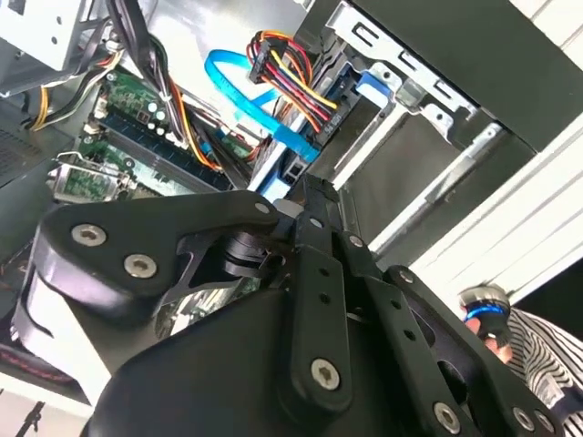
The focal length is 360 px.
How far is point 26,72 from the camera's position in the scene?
8.34 inches

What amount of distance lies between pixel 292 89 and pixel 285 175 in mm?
50

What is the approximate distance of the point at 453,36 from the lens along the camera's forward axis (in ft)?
0.494

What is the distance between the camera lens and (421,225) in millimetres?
202

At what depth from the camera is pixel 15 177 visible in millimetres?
293

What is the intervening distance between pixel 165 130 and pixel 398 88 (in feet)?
0.767

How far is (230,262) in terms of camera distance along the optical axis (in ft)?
0.363

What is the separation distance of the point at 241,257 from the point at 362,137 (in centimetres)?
11.7

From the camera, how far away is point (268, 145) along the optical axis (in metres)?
0.263

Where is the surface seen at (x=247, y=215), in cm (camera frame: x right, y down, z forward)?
(-1.3, 0.0, 11.0)

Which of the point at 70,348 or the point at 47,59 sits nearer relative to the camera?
the point at 70,348

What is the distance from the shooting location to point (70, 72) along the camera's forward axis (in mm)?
251

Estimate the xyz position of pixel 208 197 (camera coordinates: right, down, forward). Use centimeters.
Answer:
(-2.4, -0.5, 10.7)

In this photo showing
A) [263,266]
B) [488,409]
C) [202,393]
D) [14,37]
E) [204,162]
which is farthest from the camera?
[204,162]

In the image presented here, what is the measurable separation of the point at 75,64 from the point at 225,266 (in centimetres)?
23.0

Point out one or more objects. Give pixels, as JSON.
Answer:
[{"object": "blue data cable", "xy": [241, 96]}]

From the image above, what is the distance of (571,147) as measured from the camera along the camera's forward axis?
1.144 feet

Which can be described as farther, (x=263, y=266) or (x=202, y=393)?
(x=263, y=266)
